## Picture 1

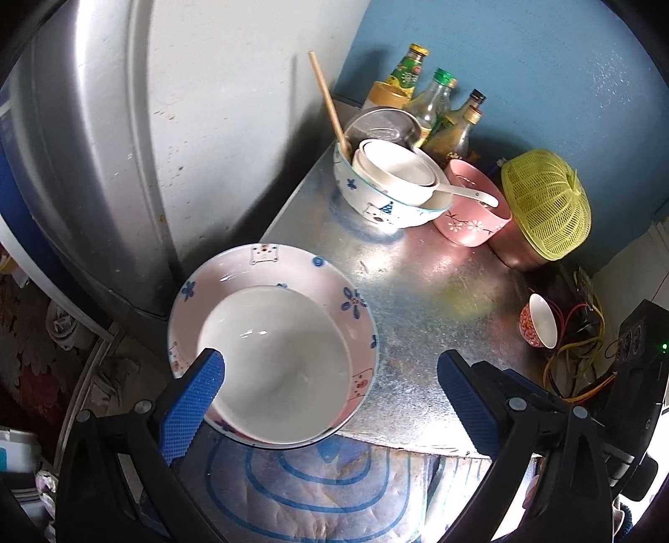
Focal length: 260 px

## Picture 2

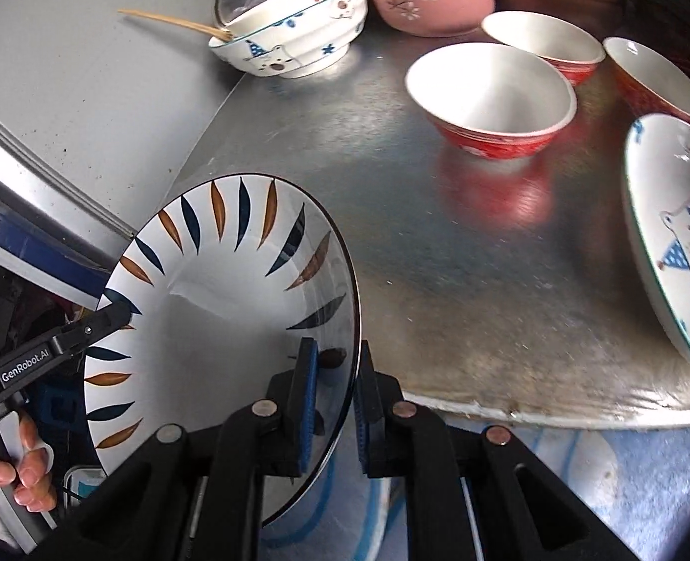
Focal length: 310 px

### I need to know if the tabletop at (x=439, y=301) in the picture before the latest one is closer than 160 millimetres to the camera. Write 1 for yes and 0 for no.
0

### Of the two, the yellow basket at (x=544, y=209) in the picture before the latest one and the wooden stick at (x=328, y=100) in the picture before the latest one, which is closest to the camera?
wooden stick

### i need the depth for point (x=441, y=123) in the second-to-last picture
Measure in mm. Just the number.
412

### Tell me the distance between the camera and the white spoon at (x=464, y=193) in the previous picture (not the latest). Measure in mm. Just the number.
340

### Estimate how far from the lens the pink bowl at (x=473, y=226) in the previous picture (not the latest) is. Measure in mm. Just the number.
379

